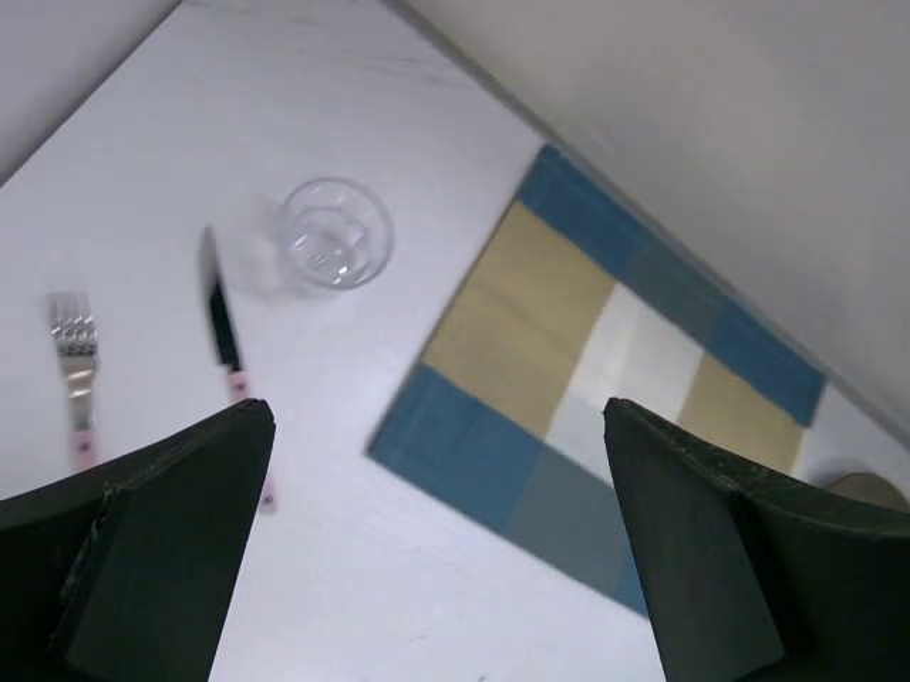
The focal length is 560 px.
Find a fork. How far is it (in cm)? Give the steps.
Position in the image: (74, 333)
Edge pixels: (66, 292), (96, 451)
Span in the image = sqrt((96 - 66)^2 + (451 - 292)^2) = 162 px
True span: about 11.9 cm
Distance from the camera = focal length * true span / span in the image = 560 * 11.9 / 162 = 41.1 cm
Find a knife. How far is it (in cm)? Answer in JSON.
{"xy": [213, 290], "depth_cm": 44.2}
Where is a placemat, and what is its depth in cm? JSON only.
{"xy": [576, 311], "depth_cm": 56.8}
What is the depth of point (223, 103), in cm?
46.3
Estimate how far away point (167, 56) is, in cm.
45.0
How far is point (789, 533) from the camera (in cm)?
6.7
